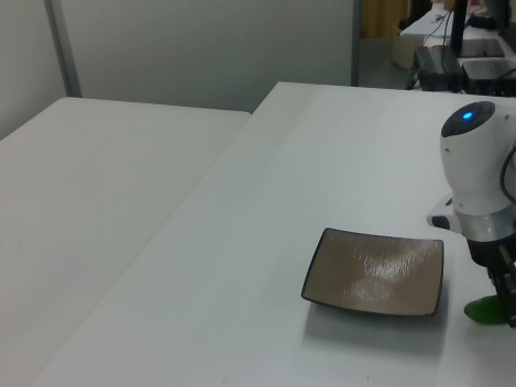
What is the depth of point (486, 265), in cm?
97.3
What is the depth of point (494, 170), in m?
0.869
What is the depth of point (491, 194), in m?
0.891
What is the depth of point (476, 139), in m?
0.847
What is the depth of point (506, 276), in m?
0.975
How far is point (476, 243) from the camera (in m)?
0.961
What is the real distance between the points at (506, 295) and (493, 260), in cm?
5.3
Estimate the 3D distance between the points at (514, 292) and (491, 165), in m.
0.202
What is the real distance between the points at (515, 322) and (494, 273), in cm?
9.0
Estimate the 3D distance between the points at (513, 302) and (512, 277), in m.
0.037
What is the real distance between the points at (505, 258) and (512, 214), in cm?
7.4
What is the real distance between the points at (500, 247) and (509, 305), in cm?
8.8
